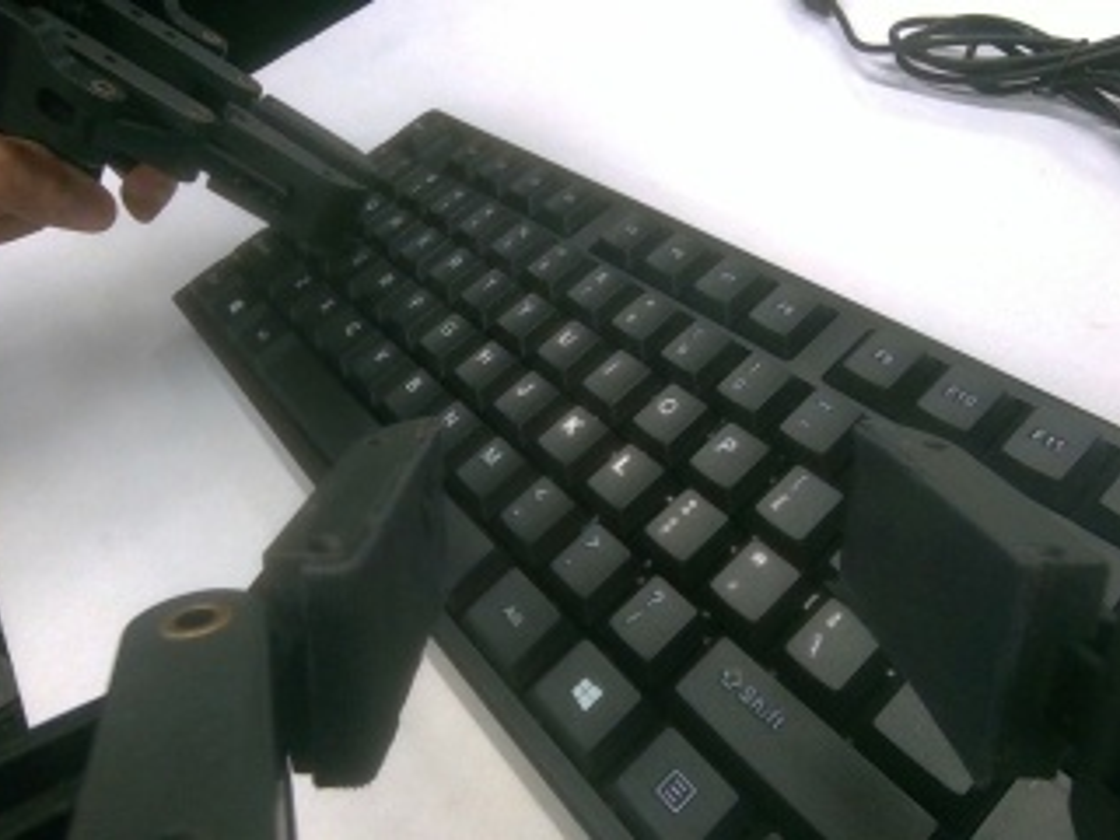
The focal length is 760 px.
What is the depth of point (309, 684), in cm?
6.9
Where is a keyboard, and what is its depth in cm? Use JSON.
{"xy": [645, 376], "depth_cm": 18.8}
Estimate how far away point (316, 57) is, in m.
0.425
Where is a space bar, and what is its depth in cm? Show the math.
Location: (803, 761)
Edge pixels: (776, 792), (831, 728)
Span in pixels = √((831 - 776)² + (792 - 728)²) = 84 px
Actual span ≈ 1.4 cm
Distance from the camera = focal length × actual span / span in pixels = 760 × 1.4 / 84 = 12.7 cm
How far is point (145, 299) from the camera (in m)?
0.310
